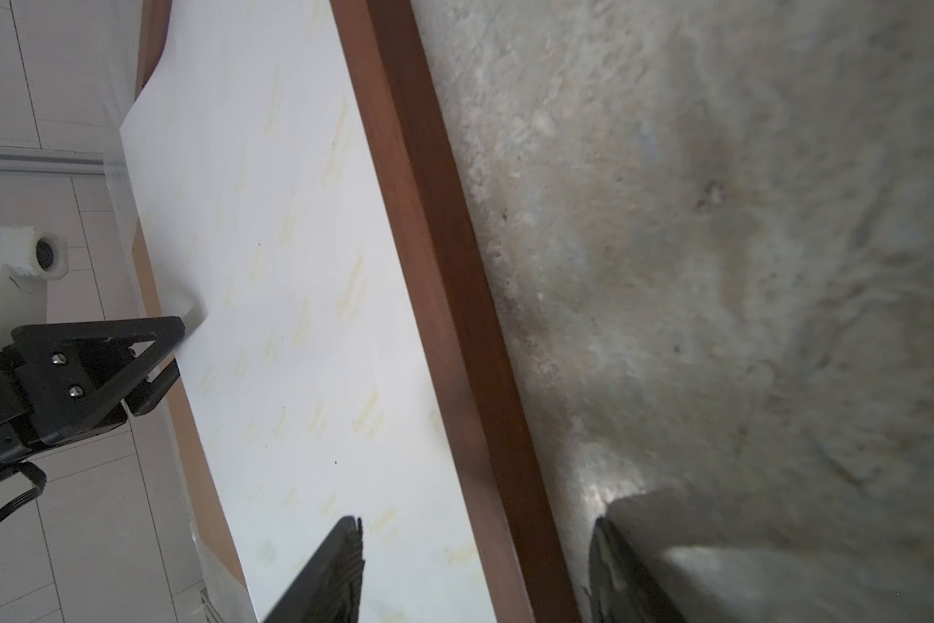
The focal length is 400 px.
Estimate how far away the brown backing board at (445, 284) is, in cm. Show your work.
Actual span ≈ 2.2 cm
Edges: (409, 294), (485, 274)
Span in pixels = √((485 - 409)² + (294 - 274)²) = 79 px
Depth = focal length × actual span / span in pixels = 400 × 2.2 / 79 = 11.1 cm
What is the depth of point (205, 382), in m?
0.297
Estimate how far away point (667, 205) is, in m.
0.074
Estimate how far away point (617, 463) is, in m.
0.090
